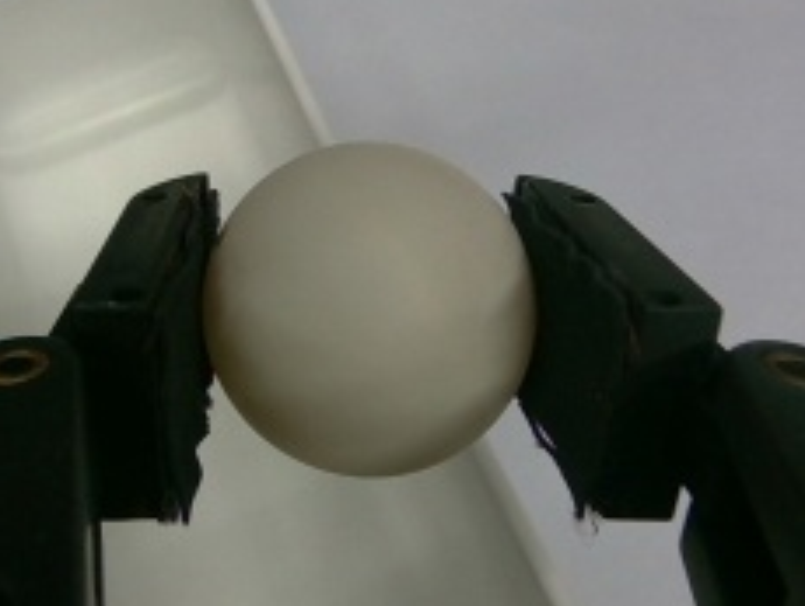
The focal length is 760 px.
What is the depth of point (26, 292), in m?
0.24
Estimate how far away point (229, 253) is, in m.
0.09
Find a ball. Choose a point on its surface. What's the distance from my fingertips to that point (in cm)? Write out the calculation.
Where the fingertips would meet: pixel (355, 264), depth: about 11.4 cm
Ball: pixel (369, 310), depth: about 8.4 cm
Ahead = object depth - fingertip depth = 8.4 - 11.4 = -3.0 cm
Right of the fingertips: about -0.1 cm
Down from the fingertips: about 0.3 cm
Straight-line distance = sqrt(ahead^2 + right^2 + down^2) = sqrt((-3.0)^2 + (-0.1)^2 + 0.3^2) = 3.0 cm
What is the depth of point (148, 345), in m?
0.07
